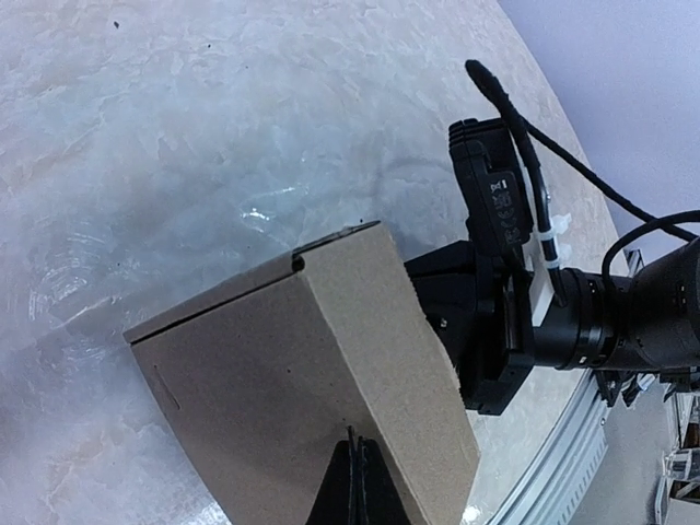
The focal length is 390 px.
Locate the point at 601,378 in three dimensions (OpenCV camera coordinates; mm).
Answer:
(297, 138, 380)

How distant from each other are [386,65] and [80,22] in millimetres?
240

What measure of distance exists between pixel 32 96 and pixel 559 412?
1.628 feet

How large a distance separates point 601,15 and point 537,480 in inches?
24.80

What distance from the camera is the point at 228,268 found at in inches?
7.84

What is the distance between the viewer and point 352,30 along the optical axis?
28.7 centimetres

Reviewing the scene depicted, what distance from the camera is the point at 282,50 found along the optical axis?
0.805 ft

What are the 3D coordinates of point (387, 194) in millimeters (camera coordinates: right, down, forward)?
(26, -48, 267)

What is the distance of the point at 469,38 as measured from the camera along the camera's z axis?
385 millimetres

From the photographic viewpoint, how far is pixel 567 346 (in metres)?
0.178

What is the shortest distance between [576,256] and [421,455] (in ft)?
1.288

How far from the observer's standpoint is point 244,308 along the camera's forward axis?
101 millimetres

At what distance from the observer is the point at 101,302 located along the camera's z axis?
0.529 feet

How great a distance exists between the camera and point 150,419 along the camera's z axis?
16.2cm

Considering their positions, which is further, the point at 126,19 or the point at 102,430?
the point at 126,19

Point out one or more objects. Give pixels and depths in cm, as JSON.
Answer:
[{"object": "box", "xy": [307, 383], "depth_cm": 9.8}]

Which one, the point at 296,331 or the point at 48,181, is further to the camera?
the point at 48,181

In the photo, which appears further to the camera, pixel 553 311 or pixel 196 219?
pixel 196 219
